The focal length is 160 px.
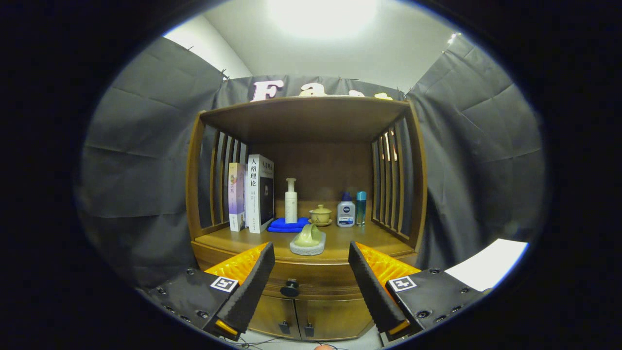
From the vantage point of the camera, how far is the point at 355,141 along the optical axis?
0.617m

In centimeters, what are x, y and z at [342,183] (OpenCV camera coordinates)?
(11.2, 1.2, 63.6)

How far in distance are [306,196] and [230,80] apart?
151.2cm

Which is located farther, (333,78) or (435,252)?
(333,78)

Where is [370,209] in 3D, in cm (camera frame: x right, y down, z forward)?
(22.5, 13.1, 61.6)

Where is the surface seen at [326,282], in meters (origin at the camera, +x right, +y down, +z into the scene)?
(0.023, 0.240, 0.266)

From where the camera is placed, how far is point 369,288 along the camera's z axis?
7.7 cm

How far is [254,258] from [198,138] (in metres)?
0.391

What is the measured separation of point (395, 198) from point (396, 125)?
241mm

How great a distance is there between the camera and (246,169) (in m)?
0.490

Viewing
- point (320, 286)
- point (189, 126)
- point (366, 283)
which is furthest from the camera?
point (189, 126)

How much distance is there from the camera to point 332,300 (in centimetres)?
26.0

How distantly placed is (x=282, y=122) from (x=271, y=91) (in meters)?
1.069

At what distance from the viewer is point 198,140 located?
0.322m

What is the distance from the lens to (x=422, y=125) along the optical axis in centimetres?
103.2

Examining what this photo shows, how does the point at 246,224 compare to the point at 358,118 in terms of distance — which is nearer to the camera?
the point at 358,118

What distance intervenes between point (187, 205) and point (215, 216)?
12.2 centimetres

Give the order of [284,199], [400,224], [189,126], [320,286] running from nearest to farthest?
[320,286], [400,224], [284,199], [189,126]

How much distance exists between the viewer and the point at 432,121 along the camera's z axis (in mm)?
910

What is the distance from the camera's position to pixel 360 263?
4.19 inches

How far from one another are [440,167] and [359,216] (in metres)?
0.787

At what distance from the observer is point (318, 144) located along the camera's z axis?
0.653 m

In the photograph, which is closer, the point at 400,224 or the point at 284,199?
the point at 400,224
